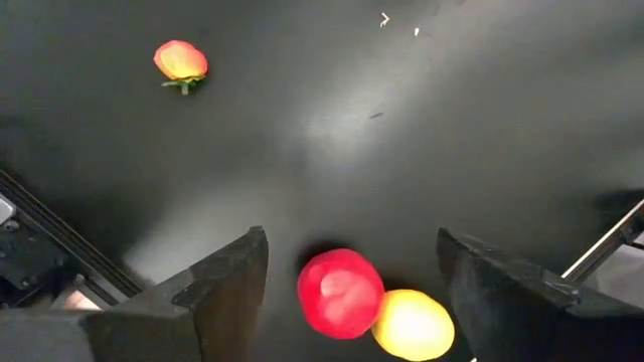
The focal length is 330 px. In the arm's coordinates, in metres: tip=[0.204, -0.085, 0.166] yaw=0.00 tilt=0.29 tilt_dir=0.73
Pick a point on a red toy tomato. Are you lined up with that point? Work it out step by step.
Red toy tomato: pixel (340, 288)
Where the gripper would land: (292, 175)
Error right in the picture: about 0.028 m
Error up in the picture: about -0.080 m
Picture right, in the arm's axes = (cos(yaw), sin(yaw)) = (cos(0.00), sin(0.00)) = (1.000, 0.000)
Picture up, in the arm's axes = (-sin(yaw), cos(yaw)) = (0.000, 1.000)
Move = error right * picture right + error up * picture up = 0.028 * (1.000, 0.000) + (-0.080) * (0.000, 1.000) = (0.028, -0.080) m
Goal = tip + move = (0.204, -0.085) + (0.028, -0.080) = (0.232, -0.165) m
Length of the move = sqrt(0.028^2 + (-0.080)^2) = 0.085 m
Lined up (within 0.02 m)? 0.085 >= 0.02, so no
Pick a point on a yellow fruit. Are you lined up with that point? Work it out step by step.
Yellow fruit: pixel (413, 330)
Where the gripper would land: (292, 175)
Error right in the picture: about 0.091 m
Error up in the picture: about -0.126 m
Picture right, in the arm's axes = (cos(yaw), sin(yaw)) = (cos(0.00), sin(0.00)) = (1.000, 0.000)
Picture up, in the arm's axes = (-sin(yaw), cos(yaw)) = (0.000, 1.000)
Move = error right * picture right + error up * picture up = 0.091 * (1.000, 0.000) + (-0.126) * (0.000, 1.000) = (0.091, -0.126) m
Goal = tip + move = (0.204, -0.085) + (0.091, -0.126) = (0.295, -0.211) m
Length of the move = sqrt(0.091^2 + (-0.126)^2) = 0.155 m
Lined up (within 0.02 m)? 0.155 >= 0.02, so no
